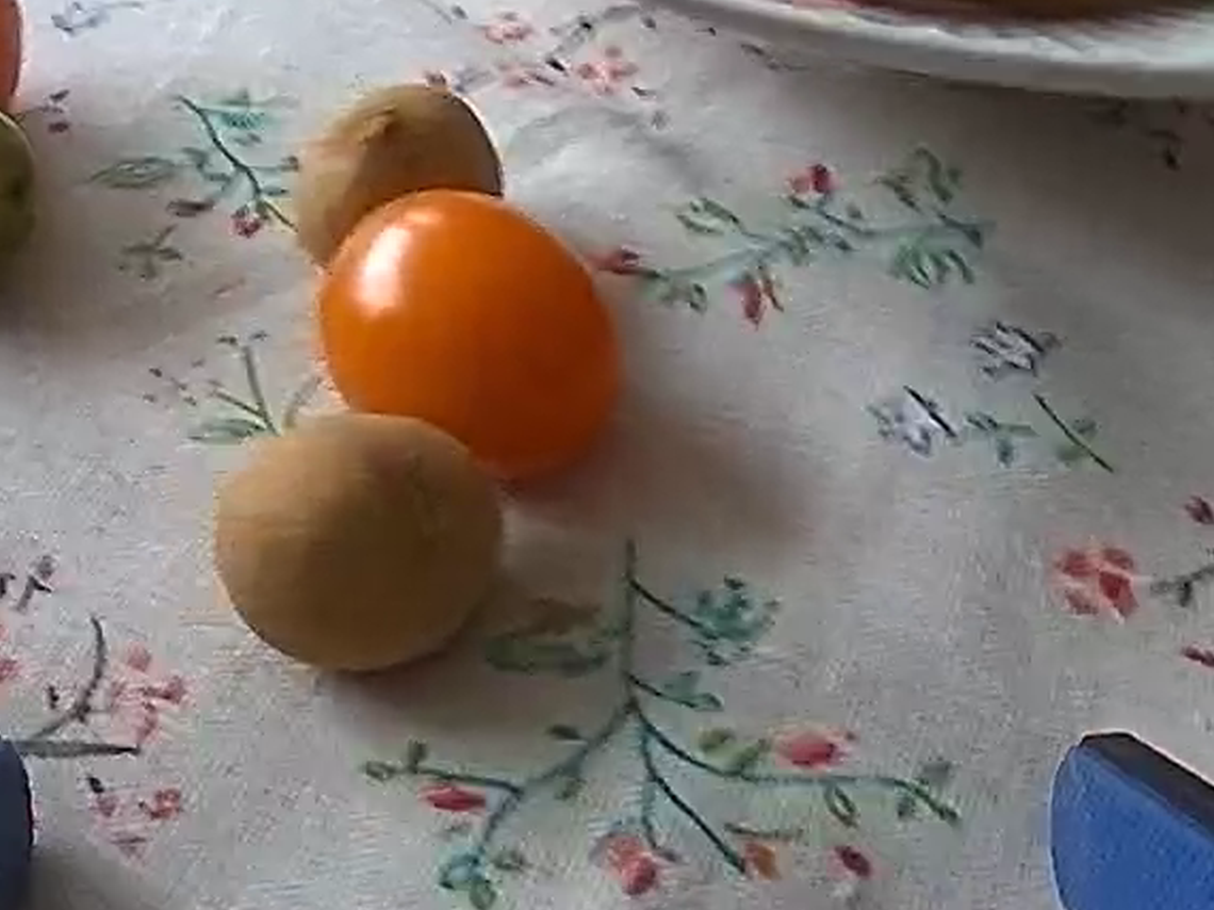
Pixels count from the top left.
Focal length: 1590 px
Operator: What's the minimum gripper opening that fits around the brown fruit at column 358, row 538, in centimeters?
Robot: ~2.9 cm
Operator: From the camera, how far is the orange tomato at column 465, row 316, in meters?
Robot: ~0.168 m
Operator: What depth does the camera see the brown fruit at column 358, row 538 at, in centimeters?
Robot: ~15.0 cm
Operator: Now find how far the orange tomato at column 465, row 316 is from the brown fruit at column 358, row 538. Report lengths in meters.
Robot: ~0.029 m
